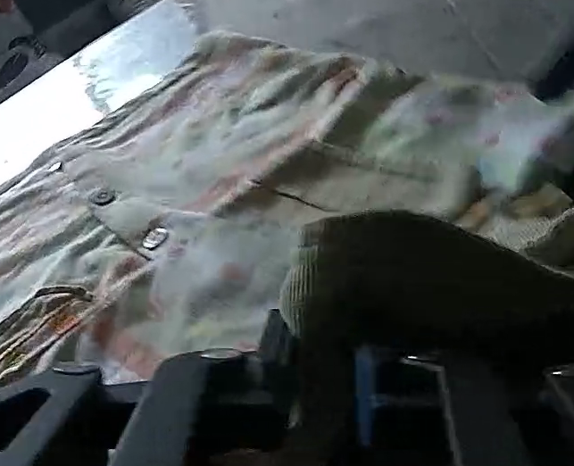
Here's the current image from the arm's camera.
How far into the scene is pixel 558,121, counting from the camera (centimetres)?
about 25 centimetres

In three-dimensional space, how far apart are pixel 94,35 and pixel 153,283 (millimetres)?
about 1800 millimetres

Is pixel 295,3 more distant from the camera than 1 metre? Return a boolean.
false

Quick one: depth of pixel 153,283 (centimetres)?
about 25 centimetres

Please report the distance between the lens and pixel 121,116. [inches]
about 18 inches

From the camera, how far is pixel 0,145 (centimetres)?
about 51 centimetres

